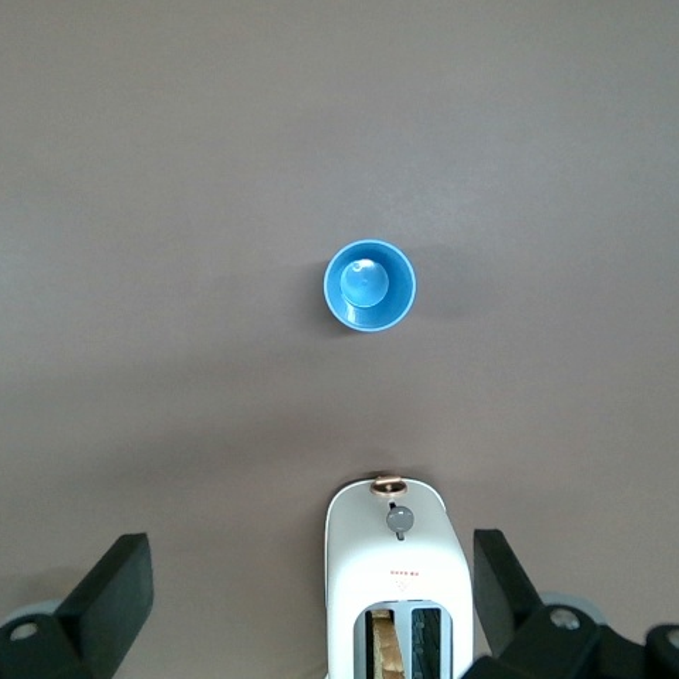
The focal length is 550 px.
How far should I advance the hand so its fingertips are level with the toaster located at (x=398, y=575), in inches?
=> about 10.8in
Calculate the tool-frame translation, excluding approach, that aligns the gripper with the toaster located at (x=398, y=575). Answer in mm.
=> right: 55mm, then down: 168mm
